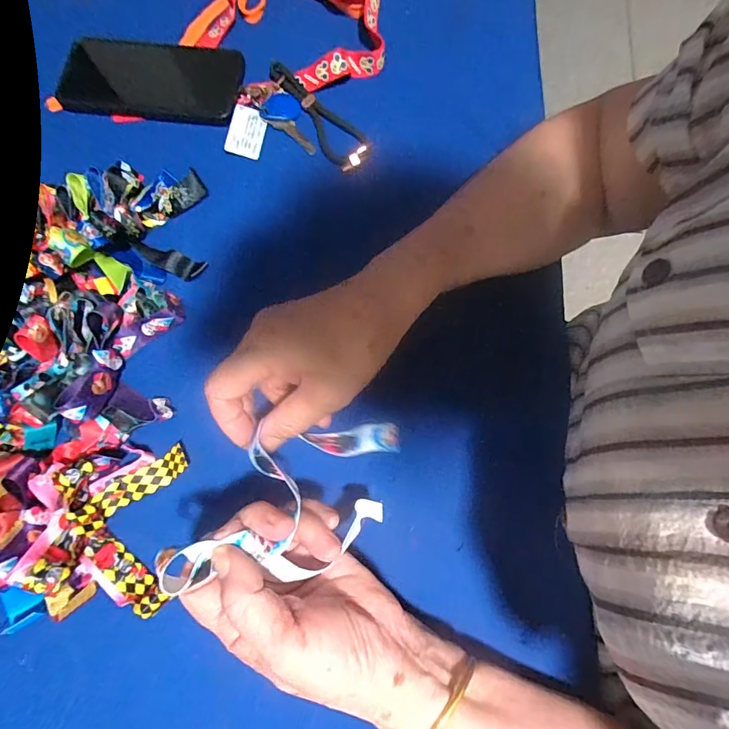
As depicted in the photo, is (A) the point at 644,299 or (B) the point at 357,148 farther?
(B) the point at 357,148

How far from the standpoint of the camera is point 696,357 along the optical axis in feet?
0.582

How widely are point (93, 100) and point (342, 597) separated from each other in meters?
0.477

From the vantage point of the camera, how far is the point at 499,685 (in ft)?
0.835

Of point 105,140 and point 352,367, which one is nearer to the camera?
point 352,367

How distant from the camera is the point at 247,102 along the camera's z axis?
0.396 m

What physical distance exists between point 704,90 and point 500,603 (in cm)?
32.6

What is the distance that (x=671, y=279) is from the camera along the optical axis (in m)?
0.189

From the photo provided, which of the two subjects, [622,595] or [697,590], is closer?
[697,590]

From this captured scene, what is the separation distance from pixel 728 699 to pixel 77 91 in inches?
23.26

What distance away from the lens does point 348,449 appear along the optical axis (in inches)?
12.61

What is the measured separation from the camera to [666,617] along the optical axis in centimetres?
16.0

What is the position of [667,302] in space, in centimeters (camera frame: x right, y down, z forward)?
(13.2, -2.7, 18.9)

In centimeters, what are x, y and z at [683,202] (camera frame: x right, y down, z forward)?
(16.2, -8.2, 22.0)

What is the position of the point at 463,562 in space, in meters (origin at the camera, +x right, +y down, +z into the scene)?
(0.071, 0.142, 0.310)

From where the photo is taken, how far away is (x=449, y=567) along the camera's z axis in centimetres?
30.9

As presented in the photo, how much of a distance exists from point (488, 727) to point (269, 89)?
0.505 meters

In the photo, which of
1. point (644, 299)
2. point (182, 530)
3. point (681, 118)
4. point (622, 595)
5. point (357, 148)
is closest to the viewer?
point (622, 595)

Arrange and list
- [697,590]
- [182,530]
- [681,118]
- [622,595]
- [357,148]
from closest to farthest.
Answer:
[697,590]
[622,595]
[681,118]
[182,530]
[357,148]

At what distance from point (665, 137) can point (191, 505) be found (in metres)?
0.380

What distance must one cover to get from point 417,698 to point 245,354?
8.17 inches

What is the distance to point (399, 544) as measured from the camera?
1.021ft

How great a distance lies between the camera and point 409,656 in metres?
0.239
